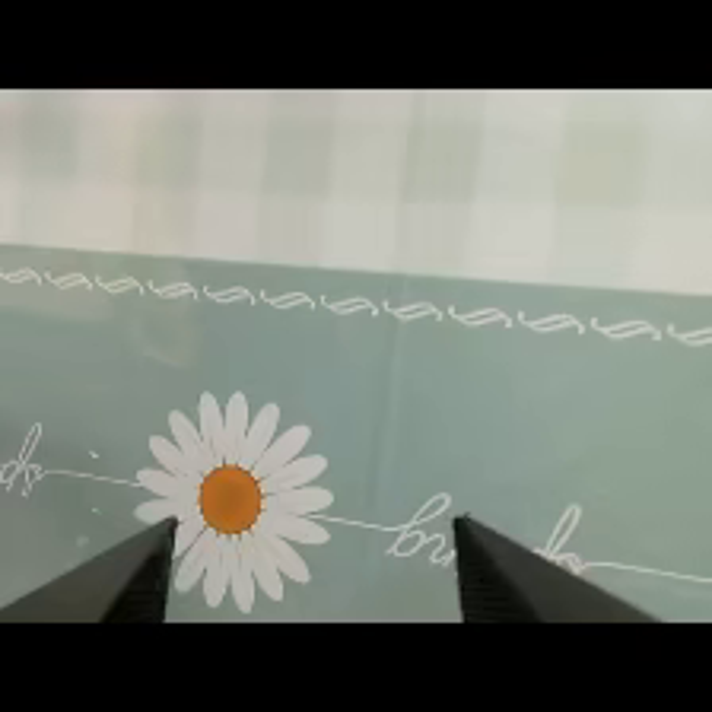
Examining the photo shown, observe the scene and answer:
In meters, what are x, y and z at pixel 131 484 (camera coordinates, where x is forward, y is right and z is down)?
(0.440, -0.107, 0.054)

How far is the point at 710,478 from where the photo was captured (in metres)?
0.353

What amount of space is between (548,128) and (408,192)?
0.076m

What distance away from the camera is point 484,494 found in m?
0.383

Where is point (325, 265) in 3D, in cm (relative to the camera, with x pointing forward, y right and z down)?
(40.8, 0.9, -7.3)

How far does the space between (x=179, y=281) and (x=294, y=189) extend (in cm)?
8.7

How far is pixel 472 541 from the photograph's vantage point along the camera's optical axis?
178 millimetres

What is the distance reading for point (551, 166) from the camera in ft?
1.223

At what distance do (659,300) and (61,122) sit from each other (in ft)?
1.184

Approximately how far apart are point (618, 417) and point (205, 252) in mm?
244

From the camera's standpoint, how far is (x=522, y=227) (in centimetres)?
37.7

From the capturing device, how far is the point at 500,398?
381mm

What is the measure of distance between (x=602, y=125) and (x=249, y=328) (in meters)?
0.212

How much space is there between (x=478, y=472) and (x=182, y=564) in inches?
7.11

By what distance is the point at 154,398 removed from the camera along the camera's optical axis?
0.436 meters

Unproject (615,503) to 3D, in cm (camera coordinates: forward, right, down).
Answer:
(36.5, 15.3, 5.4)

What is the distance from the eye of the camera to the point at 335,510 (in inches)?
15.99

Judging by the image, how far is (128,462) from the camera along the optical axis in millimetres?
441
